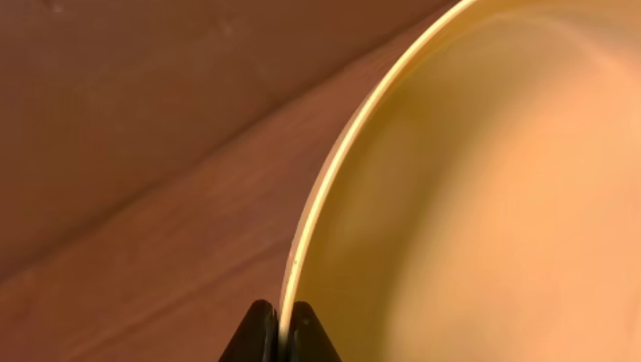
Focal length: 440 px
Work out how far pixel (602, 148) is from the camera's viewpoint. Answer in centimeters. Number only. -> 15
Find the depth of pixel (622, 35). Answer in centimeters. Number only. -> 14
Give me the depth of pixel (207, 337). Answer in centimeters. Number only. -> 38
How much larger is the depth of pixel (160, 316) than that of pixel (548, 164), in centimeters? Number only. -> 27
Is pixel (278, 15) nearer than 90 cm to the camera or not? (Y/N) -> Y
